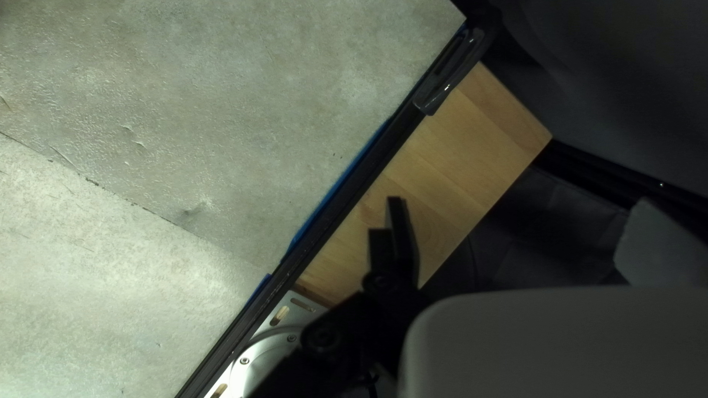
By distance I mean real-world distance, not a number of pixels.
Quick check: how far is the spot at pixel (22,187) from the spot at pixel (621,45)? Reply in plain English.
They're about 0.473m apart.
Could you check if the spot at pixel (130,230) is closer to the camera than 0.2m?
no
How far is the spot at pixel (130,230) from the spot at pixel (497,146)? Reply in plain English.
Estimated: 0.365m.
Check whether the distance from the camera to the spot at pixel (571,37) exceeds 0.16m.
yes
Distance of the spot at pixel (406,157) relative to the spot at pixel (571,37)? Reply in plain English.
It comes to 0.167m.
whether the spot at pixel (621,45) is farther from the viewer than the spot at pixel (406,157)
no
